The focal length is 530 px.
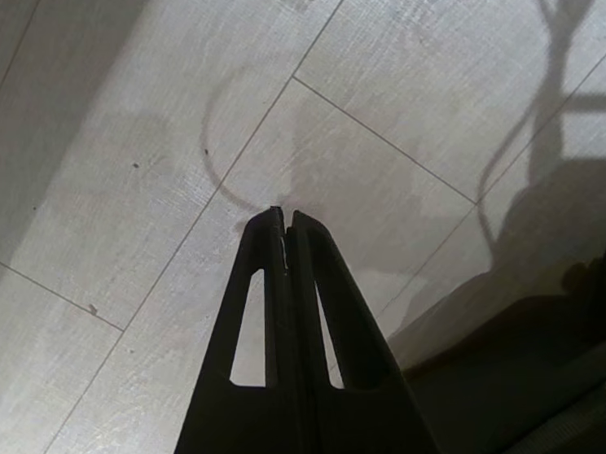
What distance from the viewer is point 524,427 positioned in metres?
0.335

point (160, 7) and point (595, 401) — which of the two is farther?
point (160, 7)

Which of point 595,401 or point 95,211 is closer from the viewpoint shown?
point 595,401

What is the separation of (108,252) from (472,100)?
1.111ft

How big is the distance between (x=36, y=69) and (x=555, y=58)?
0.413 metres

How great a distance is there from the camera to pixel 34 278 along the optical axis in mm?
474

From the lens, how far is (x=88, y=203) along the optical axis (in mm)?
453

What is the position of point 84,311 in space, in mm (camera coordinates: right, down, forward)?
(-212, 82, 490)

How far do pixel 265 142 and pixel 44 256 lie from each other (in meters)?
0.230

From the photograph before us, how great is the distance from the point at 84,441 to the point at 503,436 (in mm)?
429

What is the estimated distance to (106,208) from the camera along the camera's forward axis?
0.456 m

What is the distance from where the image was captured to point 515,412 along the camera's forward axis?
0.349 metres

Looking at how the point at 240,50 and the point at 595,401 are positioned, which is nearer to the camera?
the point at 595,401

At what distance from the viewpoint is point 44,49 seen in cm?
40.4

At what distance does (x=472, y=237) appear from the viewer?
1.630ft

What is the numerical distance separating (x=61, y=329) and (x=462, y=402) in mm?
372

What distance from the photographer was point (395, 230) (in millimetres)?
488

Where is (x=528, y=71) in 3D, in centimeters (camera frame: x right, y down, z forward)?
(17.6, -12.3, 44.9)

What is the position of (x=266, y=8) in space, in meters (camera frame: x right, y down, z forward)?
(-0.029, -0.167, 0.412)

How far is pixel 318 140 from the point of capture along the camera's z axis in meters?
0.453

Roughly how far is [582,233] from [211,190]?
333 mm
